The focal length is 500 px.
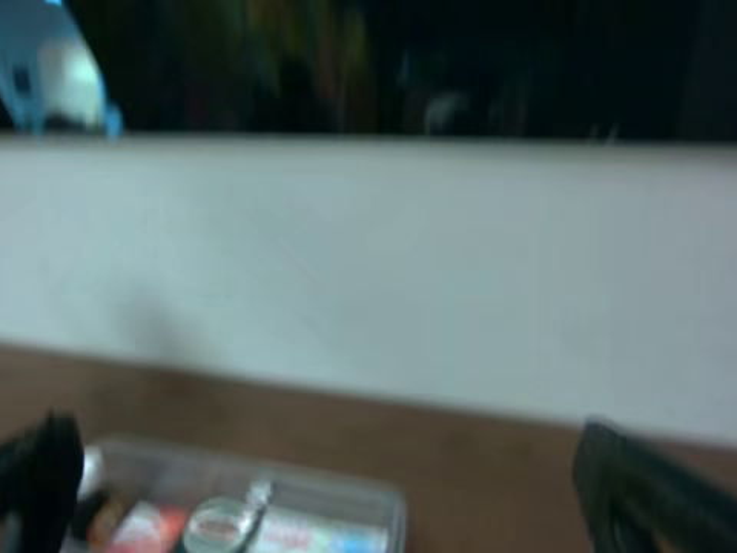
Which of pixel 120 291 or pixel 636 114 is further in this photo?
pixel 120 291

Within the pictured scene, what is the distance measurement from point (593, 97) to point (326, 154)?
337 mm

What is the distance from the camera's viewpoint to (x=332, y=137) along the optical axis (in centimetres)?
68.3

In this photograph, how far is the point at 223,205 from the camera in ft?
2.390

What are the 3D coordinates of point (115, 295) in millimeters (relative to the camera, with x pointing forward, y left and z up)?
(815, 431, -33)

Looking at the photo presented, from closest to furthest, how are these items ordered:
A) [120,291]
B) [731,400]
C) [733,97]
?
[733,97] → [731,400] → [120,291]

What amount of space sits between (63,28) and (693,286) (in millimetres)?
938

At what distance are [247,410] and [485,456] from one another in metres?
0.336

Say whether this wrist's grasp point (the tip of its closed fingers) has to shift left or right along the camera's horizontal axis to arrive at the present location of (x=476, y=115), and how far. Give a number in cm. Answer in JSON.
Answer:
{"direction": "right", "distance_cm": 14.5}

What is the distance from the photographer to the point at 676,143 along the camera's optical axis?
61.6cm

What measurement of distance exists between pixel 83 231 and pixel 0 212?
17.0 cm

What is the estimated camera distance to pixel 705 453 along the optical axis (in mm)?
684

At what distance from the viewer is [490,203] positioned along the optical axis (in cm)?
66.5

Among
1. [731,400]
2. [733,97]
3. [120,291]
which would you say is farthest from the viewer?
[120,291]

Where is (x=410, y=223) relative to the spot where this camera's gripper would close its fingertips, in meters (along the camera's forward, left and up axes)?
(0.596, -0.064, 0.107)

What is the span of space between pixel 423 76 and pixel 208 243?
394 mm

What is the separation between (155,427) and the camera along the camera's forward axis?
26.35 inches

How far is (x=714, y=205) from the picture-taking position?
62.3 cm

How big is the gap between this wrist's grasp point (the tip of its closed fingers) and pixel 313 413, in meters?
0.652

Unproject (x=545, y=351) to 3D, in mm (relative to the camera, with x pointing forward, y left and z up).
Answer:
(713, -244, -103)

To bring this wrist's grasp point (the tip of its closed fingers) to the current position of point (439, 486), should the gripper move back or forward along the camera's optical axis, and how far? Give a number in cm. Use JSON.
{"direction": "forward", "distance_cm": 50.4}

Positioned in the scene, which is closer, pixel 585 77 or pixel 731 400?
pixel 585 77

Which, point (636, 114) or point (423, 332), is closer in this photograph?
point (636, 114)

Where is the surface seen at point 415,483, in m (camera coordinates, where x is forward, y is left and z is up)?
(0.601, -0.055, -0.246)

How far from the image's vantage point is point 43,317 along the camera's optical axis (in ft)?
2.815

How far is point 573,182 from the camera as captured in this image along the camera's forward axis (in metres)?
0.641

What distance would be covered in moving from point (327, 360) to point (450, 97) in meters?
0.419
